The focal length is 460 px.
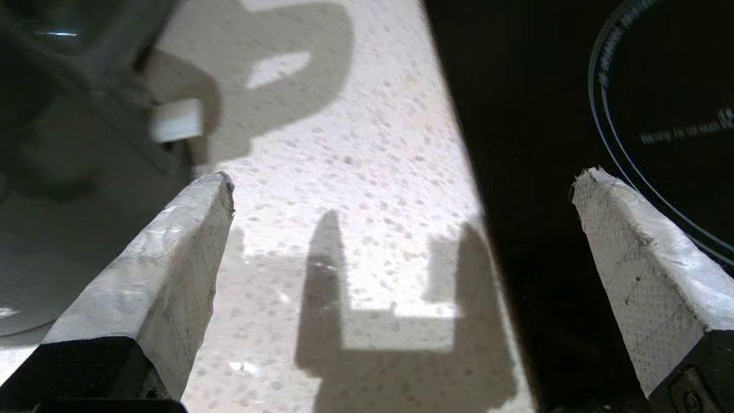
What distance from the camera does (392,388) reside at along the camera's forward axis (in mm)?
182

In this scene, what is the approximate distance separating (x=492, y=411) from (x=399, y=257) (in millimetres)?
74

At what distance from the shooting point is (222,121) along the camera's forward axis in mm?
262

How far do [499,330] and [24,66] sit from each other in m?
0.188

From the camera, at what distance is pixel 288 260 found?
0.706ft

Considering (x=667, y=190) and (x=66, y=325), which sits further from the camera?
(x=667, y=190)

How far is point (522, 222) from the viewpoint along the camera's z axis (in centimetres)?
20.7

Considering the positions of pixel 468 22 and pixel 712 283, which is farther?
pixel 468 22

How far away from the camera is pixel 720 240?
191mm

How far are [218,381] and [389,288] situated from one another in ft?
0.273

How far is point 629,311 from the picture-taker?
0.102 metres

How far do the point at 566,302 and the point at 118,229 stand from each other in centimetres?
19.1

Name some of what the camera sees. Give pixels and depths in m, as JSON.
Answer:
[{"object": "bare counter", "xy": [350, 127], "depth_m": 0.248}, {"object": "kettle", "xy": [21, 92], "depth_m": 0.133}]

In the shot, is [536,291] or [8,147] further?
[536,291]

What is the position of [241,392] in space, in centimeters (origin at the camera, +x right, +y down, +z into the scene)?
(-5.3, 7.8, 19.0)

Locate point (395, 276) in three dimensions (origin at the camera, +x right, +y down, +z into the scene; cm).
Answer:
(1.3, 3.2, 20.5)

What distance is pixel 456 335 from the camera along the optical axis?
7.45 inches

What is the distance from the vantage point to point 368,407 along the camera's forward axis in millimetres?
180
